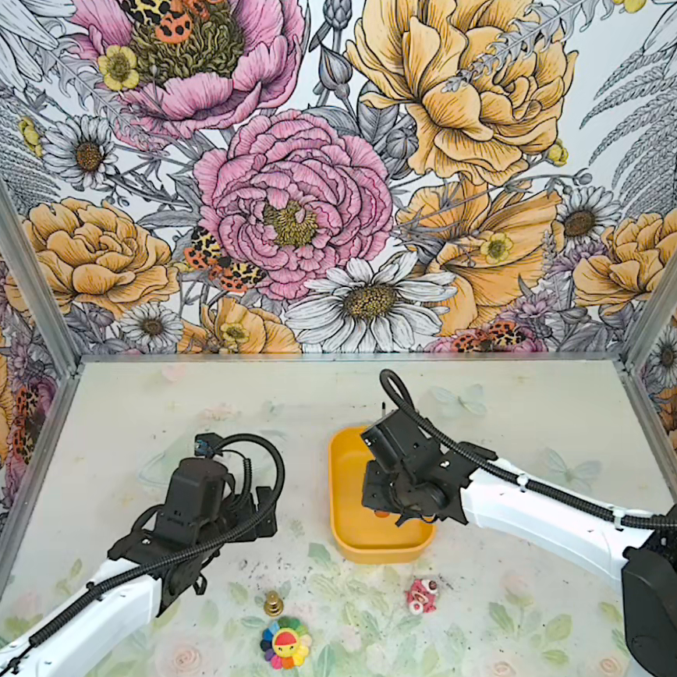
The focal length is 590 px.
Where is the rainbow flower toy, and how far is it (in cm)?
(285, 641), 85.1 cm
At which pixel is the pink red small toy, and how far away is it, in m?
(420, 595), 0.864 m
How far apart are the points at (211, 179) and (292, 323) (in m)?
0.329
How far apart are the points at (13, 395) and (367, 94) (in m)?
0.786
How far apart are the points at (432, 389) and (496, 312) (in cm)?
20.4
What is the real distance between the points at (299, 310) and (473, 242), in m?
0.356
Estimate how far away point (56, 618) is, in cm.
50.5
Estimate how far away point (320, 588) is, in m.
0.919
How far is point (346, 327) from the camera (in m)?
1.222
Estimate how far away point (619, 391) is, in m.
1.209
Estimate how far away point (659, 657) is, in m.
0.495
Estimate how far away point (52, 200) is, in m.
1.001
